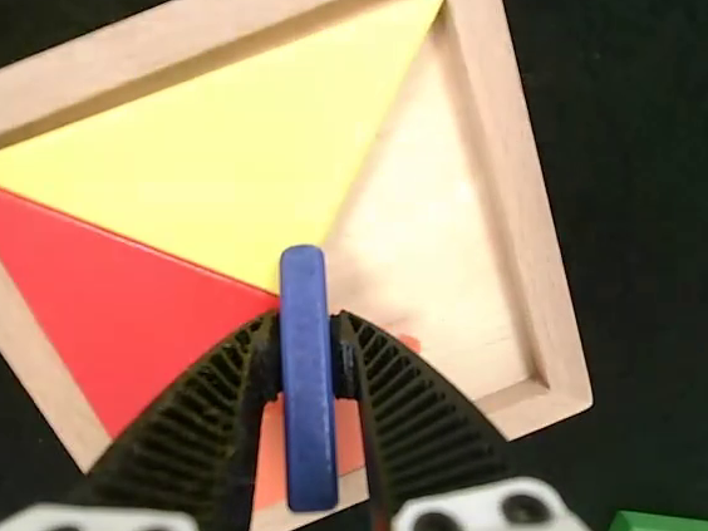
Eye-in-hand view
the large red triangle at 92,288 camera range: 0.124 metres
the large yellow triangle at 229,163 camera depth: 0.121 metres
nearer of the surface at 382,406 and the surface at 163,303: the surface at 382,406
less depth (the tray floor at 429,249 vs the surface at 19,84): the surface at 19,84
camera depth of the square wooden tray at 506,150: 0.131 metres
